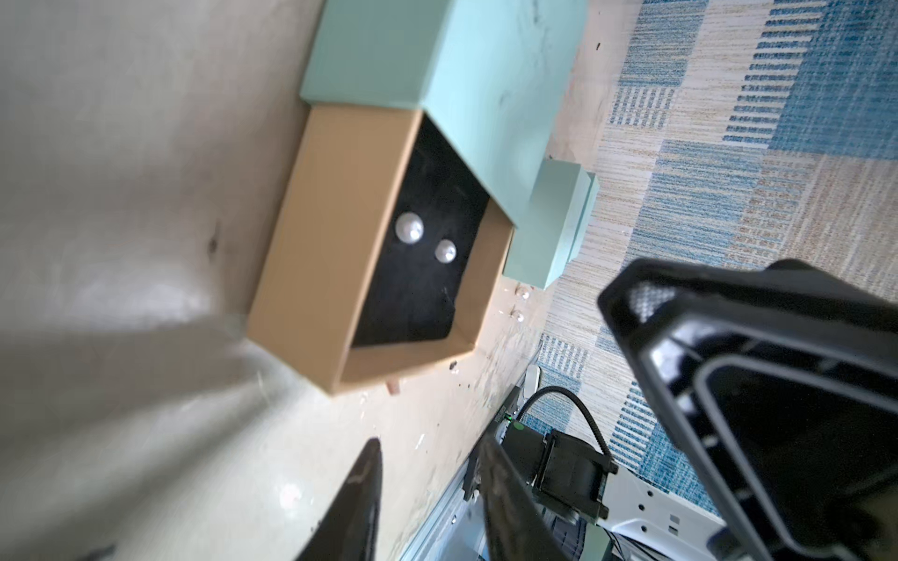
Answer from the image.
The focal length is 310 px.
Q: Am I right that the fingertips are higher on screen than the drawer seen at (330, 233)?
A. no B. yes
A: A.
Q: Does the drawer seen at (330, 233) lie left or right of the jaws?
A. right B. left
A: B.
